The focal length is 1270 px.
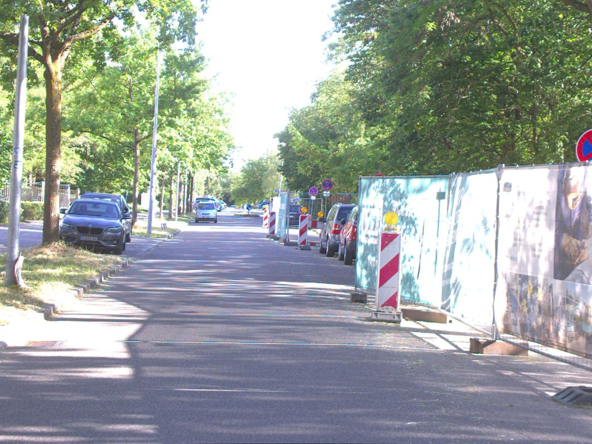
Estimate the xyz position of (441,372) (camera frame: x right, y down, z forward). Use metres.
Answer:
(1.37, 1.41, 11.93)

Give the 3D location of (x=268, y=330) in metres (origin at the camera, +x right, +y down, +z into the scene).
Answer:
(-0.33, 1.30, 15.17)

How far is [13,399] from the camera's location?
9756 mm

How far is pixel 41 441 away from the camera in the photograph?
8.15m

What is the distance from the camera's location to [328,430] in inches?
345

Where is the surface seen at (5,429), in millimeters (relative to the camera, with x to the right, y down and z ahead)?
(-1942, 1379, 8473)

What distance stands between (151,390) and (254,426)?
5.86 ft

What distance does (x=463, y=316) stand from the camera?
16118 mm

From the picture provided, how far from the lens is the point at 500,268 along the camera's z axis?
13828 millimetres

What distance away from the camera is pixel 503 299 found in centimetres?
1373

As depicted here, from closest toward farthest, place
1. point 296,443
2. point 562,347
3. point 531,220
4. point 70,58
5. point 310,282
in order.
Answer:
point 296,443
point 562,347
point 531,220
point 310,282
point 70,58

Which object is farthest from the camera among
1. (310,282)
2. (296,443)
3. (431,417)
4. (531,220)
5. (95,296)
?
(310,282)

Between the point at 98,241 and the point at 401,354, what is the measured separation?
21.2 m

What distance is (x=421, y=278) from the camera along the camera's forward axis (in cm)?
1834

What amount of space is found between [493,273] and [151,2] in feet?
60.9

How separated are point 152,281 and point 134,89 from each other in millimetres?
34125

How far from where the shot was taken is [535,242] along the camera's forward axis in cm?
1270

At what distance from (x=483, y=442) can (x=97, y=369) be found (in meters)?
4.35

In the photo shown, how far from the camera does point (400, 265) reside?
16.9 m

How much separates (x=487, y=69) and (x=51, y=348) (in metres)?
22.7

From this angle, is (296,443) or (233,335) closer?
(296,443)

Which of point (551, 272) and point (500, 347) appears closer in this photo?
point (551, 272)

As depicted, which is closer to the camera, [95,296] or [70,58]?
[95,296]
